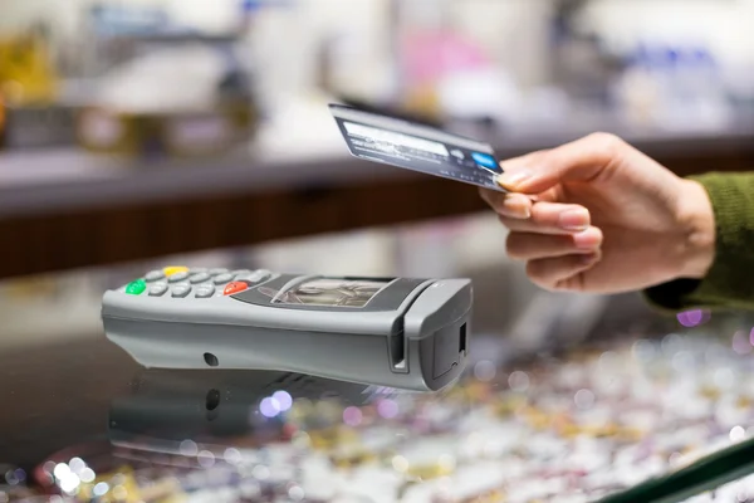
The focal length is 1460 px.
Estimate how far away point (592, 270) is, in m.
0.866
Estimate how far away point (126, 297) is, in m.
0.722
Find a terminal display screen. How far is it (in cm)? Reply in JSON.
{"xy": [329, 292], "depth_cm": 70.1}
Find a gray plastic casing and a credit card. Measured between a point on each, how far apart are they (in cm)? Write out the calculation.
Gray plastic casing: pixel (303, 337), depth: about 67.4 cm
Credit card: pixel (417, 147), depth: about 71.7 cm
Gap in the image plane: about 10.5 cm
Depth gap = 71.7 - 67.4 = 4.3 cm
Straight-line distance = sqrt(gap in the image plane^2 + depth gap^2) = sqrt(10.5^2 + 4.3^2) = 11.3 cm
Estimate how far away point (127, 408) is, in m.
0.687
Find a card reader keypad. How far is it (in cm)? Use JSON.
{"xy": [195, 282], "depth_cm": 72.5}
